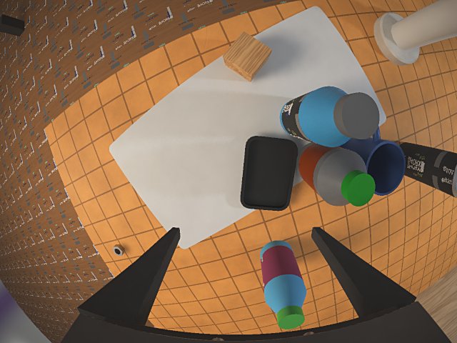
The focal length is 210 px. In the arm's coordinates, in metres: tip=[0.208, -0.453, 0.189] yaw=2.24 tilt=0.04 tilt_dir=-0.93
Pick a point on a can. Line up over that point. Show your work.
Can: pixel (431, 166)
Where the gripper would land: (245, 185)
Gap right in the image ≈ 0.240 m
Gap up in the image ≈ 0.049 m
Image right, in the arm's axes = (cos(yaw), sin(yaw)) = (cos(2.24), sin(2.24)) = (-0.620, 0.784)
Image up, in the arm's axes = (-sin(yaw), cos(yaw)) = (-0.784, -0.620)
Move = gap right * image right + gap up * image up = 0.240 * (-0.620, 0.784) + 0.049 * (-0.784, -0.620) = (-0.187, 0.158) m
New position = tip + move = (0.208, -0.453) + (-0.187, 0.158) = (0.021, -0.295) m
Length of the move = sqrt((-0.187)^2 + 0.158^2) = 0.245 m
Lined up to begin with (within 0.02 m)? 0.245 >= 0.02, so no
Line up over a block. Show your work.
Block: pixel (246, 56)
Where the gripper would land: (245, 185)
Gap right in the image ≈ 0.000 m
Gap up in the image ≈ 0.162 m
Image right, in the arm's axes = (cos(yaw), sin(yaw)) = (cos(2.24), sin(2.24)) = (-0.620, 0.784)
Image up, in the arm's axes = (-sin(yaw), cos(yaw)) = (-0.784, -0.620)
Move = gap right * image right + gap up * image up = 0.000 * (-0.620, 0.784) + 0.162 * (-0.784, -0.620) = (-0.127, -0.100) m
New position = tip + move = (0.208, -0.453) + (-0.127, -0.100) = (0.081, -0.553) m
Length of the move = sqrt((-0.127)^2 + (-0.100)^2) = 0.162 m
Lined up to begin with (within 0.02 m)? 0.162 >= 0.02, so no
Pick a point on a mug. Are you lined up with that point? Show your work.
Mug: pixel (380, 161)
Where the gripper would land: (245, 185)
Gap right in the image ≈ 0.194 m
Gap up in the image ≈ 0.042 m
Image right, in the arm's axes = (cos(yaw), sin(yaw)) = (cos(2.24), sin(2.24)) = (-0.620, 0.784)
Image up, in the arm's axes = (-sin(yaw), cos(yaw)) = (-0.784, -0.620)
Move = gap right * image right + gap up * image up = 0.194 * (-0.620, 0.784) + 0.042 * (-0.784, -0.620) = (-0.153, 0.126) m
New position = tip + move = (0.208, -0.453) + (-0.153, 0.126) = (0.055, -0.327) m
Length of the move = sqrt((-0.153)^2 + 0.126^2) = 0.198 m
Lined up (within 0.02 m)? 0.198 >= 0.02, so no
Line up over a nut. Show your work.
Nut: pixel (118, 251)
Where the gripper would land: (245, 185)
Gap right in the image ≈ -0.225 m
Gap up in the image ≈ -0.136 m
Image right, in the arm's axes = (cos(yaw), sin(yaw)) = (cos(2.24), sin(2.24)) = (-0.620, 0.784)
Image up, in the arm's axes = (-sin(yaw), cos(yaw)) = (-0.784, -0.620)
Move = gap right * image right + gap up * image up = -0.225 * (-0.620, 0.784) + (-0.136) * (-0.784, -0.620) = (0.246, -0.092) m
New position = tip + move = (0.208, -0.453) + (0.246, -0.092) = (0.454, -0.545) m
Length of the move = sqrt(0.246^2 + (-0.092)^2) = 0.263 m
Lined up to begin with (within 0.02 m)? 0.263 >= 0.02, so no
